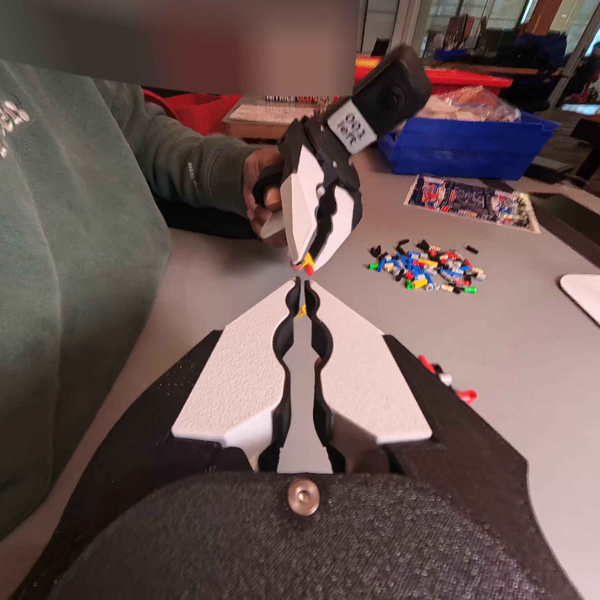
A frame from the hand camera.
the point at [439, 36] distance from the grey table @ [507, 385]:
711.3 centimeters
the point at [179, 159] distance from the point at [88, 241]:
18.4 centimeters
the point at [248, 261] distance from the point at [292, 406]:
18.8 centimeters
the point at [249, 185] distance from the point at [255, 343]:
23.5 centimeters
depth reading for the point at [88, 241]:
20.2 centimeters
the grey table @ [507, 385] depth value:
21.3 centimeters
